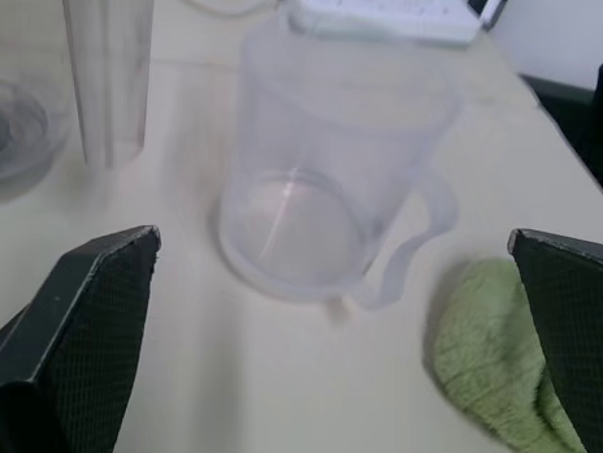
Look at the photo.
Could you estimate how far the surface at <270, 329> is from the camera?
Answer: Roughly 0.231m.
Of the surface at <595, 418> and the surface at <263, 353>, which has the smaller depth?
Answer: The surface at <595, 418>.
Quick check: how far is the surface at <473, 301> from the surface at <263, 353>?
Answer: Roughly 0.101m.
What is the depth value of the surface at <263, 263>?
Answer: Roughly 0.251m.
What is the distance between the camera and the surface at <173, 369>?
Answer: Roughly 0.205m.
